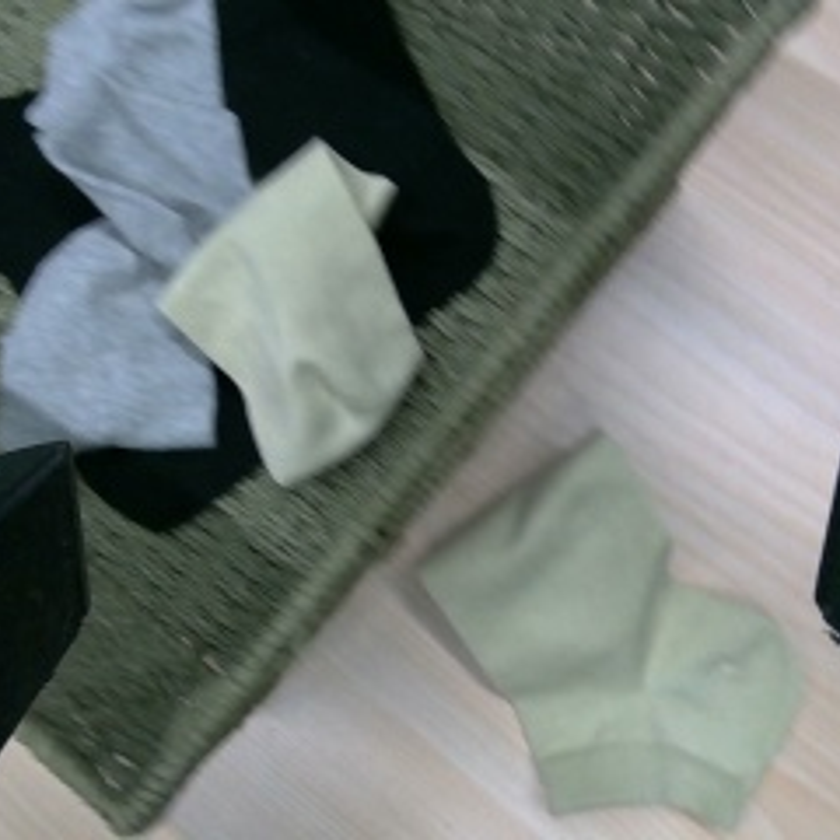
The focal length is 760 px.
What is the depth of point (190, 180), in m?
0.280
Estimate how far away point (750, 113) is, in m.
0.286
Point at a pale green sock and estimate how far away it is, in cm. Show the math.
Position in the image: (645, 673)
Endpoints: (522, 722), (717, 598)
Size in pixels = sqrt((717 - 522)^2 + (722 - 598)^2) = 231 px
Real size ≈ 8.1 cm
Distance = focal length * real size / size in pixels = 760 * 8.1 / 231 = 26.6 cm
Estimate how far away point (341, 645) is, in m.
0.274
